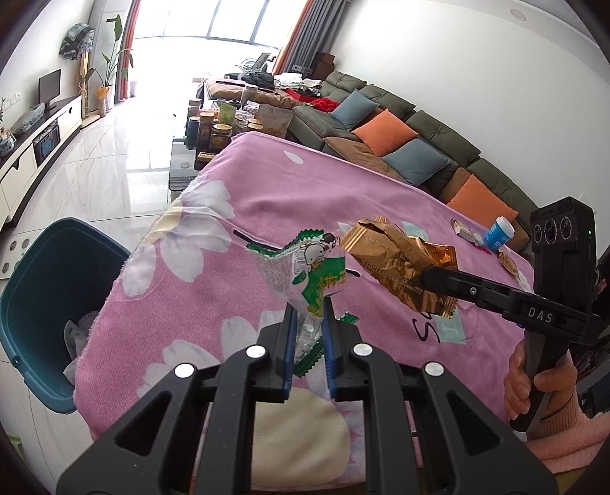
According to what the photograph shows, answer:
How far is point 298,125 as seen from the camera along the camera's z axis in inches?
76.08

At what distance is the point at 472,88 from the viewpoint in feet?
4.054

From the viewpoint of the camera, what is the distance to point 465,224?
0.418 m

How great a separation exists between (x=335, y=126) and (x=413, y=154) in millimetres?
696

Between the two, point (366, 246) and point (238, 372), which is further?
point (366, 246)

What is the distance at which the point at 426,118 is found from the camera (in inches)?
61.63

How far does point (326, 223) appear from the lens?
22.7 centimetres

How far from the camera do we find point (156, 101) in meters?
2.185

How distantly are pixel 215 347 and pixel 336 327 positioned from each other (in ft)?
0.243

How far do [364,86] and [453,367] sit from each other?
2.688 m

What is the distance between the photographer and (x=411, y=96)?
1773 mm

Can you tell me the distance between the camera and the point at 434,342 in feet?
0.563

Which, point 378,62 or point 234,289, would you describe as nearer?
point 234,289

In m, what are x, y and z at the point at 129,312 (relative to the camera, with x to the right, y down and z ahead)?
(-0.110, 0.041, 0.109)

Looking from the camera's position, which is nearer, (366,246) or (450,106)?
(366,246)

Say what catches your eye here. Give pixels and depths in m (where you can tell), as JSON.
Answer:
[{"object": "white wall", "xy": [476, 68]}, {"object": "bright window", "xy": [228, 23]}, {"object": "green sofa", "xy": [419, 129], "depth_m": 1.591}, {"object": "green wrapper", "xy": [313, 274], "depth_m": 0.103}]

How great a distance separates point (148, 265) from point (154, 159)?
1.727 metres

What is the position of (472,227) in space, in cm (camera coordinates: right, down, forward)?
(36.6, -4.2, 42.8)
